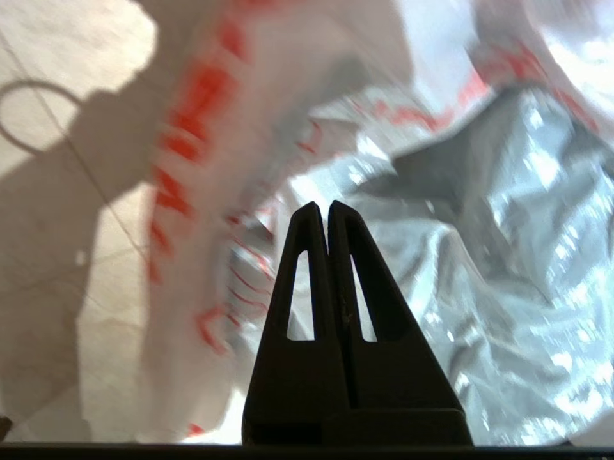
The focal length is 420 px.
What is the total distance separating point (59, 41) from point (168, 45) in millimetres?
93

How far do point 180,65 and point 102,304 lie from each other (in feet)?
0.96

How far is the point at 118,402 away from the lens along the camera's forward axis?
0.56 m

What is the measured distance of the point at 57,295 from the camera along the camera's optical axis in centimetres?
46.1

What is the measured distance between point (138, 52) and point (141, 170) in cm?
11.1

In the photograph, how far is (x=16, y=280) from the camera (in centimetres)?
44.3

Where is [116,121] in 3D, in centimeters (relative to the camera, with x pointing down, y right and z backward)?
(-10.4, -18.3, -38.4)

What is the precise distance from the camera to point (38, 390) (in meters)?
0.52

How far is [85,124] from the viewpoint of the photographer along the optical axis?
381 millimetres

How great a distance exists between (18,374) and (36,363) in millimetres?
30

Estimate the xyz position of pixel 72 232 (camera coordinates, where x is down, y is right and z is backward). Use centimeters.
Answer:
(0.3, -25.4, -42.9)

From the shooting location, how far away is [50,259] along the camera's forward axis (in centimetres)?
43.9

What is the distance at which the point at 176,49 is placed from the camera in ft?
1.20

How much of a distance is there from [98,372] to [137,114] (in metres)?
0.35

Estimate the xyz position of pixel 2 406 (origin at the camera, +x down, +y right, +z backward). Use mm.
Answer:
(238, -411, -524)

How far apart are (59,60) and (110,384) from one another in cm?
41.1

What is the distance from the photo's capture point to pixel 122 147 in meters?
0.40

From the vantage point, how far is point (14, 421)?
54.1cm
